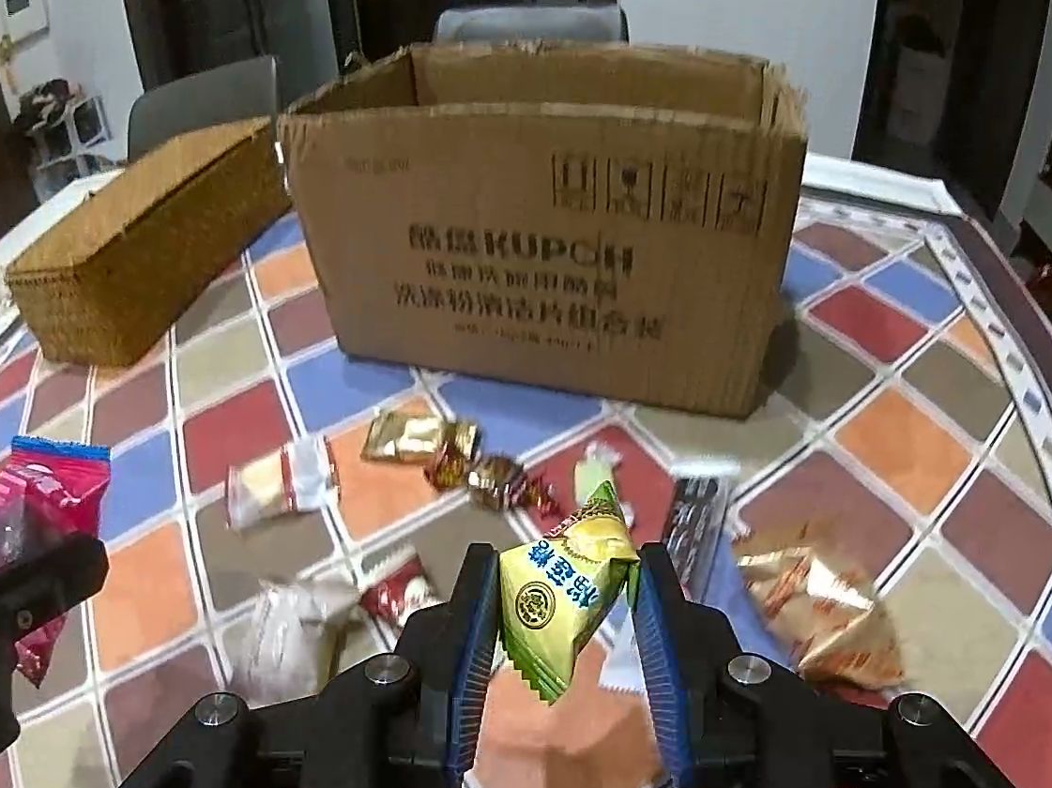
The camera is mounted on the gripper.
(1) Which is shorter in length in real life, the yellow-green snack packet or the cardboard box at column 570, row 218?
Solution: the yellow-green snack packet
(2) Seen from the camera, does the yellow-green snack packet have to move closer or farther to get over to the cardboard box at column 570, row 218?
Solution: farther
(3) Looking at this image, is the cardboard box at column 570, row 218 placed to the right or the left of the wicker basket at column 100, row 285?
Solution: right
